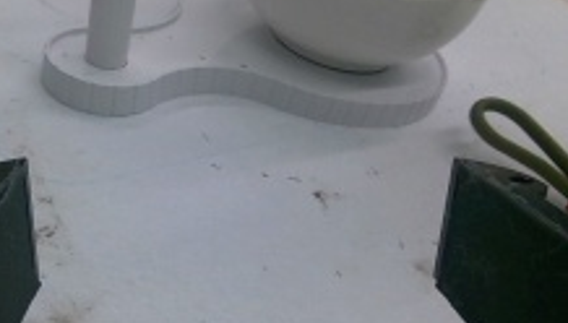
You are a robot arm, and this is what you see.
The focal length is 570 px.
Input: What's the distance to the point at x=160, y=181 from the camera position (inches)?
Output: 8.9 inches from the camera.
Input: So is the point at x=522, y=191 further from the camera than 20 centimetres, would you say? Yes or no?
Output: No.
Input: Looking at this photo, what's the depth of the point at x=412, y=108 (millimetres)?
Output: Its depth is about 326 millimetres.
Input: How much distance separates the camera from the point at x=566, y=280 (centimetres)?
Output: Somewhere near 8.0 centimetres.
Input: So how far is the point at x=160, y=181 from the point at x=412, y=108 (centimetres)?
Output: My estimate is 16.0 centimetres.
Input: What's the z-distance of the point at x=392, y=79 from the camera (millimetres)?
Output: The camera is 338 millimetres from the point at x=392, y=79.
